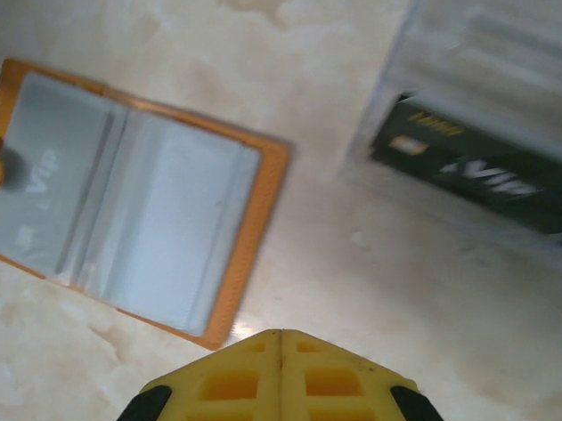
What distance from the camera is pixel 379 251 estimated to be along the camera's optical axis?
6.44 inches

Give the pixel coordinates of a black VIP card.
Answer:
(468,163)

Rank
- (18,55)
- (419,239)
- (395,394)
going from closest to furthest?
(395,394) < (419,239) < (18,55)

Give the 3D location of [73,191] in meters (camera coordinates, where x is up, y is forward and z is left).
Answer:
(0.009, 0.173, 0.103)

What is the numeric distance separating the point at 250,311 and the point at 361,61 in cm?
13.1

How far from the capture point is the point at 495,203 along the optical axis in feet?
0.48

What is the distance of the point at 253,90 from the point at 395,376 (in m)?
0.14

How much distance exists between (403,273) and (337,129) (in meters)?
0.07

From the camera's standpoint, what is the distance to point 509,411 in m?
0.16

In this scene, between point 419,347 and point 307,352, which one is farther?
point 419,347

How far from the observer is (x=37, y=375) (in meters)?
0.19

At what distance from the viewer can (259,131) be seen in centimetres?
17.0

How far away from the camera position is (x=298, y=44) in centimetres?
16.7

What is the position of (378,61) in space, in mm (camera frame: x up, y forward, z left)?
(69, 162, -45)

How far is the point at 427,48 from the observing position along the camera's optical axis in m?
0.16

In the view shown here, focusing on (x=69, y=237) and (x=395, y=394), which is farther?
(x=69, y=237)

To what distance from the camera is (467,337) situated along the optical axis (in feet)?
0.52

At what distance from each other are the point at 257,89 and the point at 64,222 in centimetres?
11.7
